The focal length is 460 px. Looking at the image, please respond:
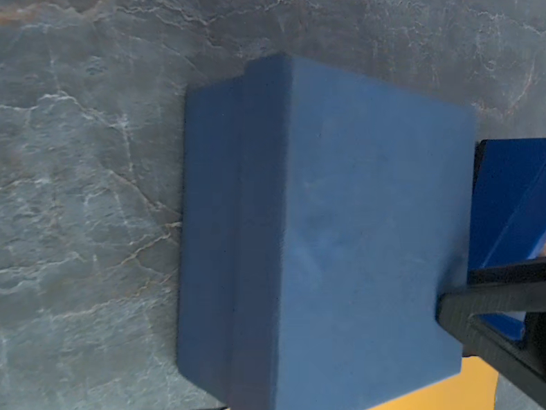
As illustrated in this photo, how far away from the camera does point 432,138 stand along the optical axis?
220mm

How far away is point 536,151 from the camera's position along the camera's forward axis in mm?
352

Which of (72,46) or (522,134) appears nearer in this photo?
(72,46)

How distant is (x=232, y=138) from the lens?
0.620ft

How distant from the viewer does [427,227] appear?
218 mm

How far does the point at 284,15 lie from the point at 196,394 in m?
0.190

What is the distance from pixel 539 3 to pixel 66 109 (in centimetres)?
44.8

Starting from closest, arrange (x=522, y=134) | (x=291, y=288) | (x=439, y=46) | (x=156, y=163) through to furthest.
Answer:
(x=291, y=288)
(x=156, y=163)
(x=439, y=46)
(x=522, y=134)

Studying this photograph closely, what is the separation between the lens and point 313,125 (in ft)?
0.558

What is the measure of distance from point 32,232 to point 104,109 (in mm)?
55

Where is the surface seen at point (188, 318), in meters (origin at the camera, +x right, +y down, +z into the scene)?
(-0.038, 0.048, 0.213)

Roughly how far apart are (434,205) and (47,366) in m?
0.182

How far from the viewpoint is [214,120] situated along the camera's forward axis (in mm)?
201

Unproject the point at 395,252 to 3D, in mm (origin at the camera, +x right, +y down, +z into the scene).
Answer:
(54, 20, 204)

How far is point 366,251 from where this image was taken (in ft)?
0.631

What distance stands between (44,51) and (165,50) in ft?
0.167

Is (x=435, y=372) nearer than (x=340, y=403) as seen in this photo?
No

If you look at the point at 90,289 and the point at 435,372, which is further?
the point at 435,372

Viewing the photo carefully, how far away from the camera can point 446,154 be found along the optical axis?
0.227 m

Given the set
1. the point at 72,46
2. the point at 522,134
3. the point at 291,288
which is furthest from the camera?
the point at 522,134

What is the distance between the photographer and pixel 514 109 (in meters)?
0.430

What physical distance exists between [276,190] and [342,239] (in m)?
0.036

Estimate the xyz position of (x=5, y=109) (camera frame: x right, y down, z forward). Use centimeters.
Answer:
(-9.9, -3.3, 17.4)
